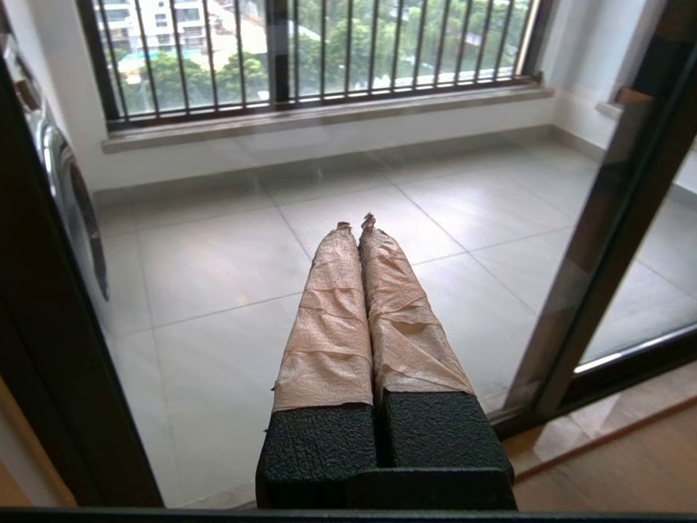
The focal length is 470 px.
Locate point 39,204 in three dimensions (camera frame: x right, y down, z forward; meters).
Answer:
(-0.257, -0.047, 0.377)

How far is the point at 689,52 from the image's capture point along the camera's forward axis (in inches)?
28.27

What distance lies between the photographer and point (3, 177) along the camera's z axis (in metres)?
0.35

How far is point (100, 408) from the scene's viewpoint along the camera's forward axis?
54.5 centimetres

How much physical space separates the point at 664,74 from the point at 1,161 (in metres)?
0.87

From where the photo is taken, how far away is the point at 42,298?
1.397 feet

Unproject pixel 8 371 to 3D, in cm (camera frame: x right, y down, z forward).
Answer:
(-33.5, 10.8, 44.1)

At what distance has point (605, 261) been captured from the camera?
92.3 cm

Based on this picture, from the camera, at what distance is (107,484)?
0.63 meters

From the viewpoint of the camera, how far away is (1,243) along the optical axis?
0.38 m

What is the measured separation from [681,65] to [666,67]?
0.02 metres

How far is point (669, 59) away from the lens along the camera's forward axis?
72.9 centimetres

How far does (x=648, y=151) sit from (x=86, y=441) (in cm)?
92.3

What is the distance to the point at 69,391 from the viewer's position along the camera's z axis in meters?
0.51

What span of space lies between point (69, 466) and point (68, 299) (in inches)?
10.43

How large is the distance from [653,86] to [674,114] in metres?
0.05

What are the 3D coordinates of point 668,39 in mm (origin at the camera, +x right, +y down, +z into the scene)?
(459, -320, 719)

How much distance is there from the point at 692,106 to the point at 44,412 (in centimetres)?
97.1
